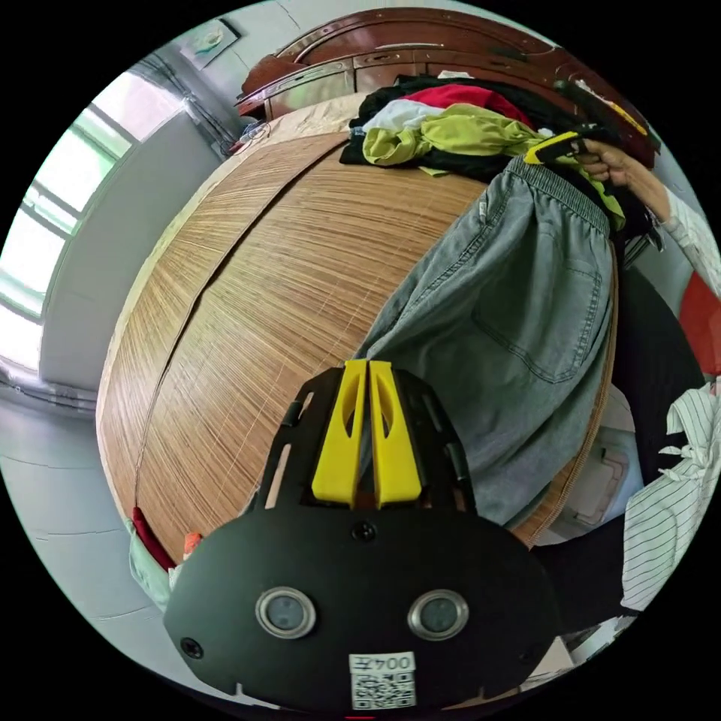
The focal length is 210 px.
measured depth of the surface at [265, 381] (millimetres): 333
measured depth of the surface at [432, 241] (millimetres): 308
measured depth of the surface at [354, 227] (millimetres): 357
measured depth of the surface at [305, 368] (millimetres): 316
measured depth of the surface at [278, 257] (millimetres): 389
